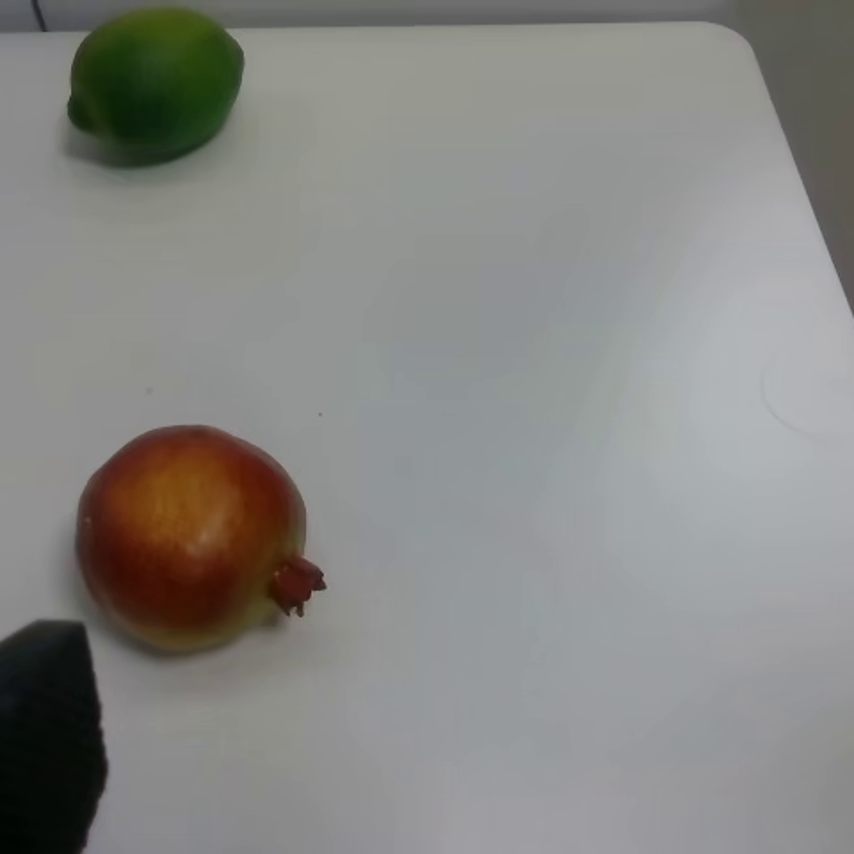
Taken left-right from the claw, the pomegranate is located 10.9 centimeters to the left.
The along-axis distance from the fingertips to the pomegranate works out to 20.5 centimeters.
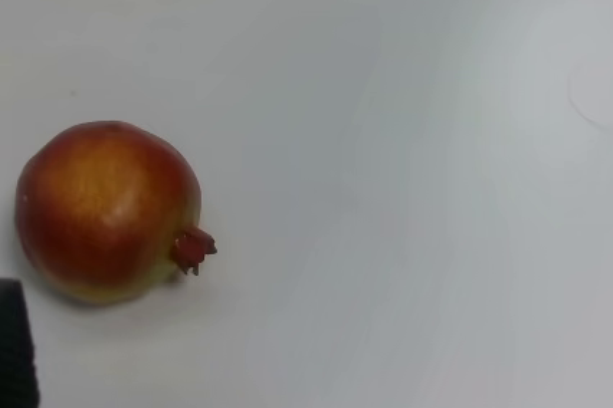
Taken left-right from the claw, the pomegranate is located 10.9 centimeters to the left.
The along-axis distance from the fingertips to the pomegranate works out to 20.5 centimeters.
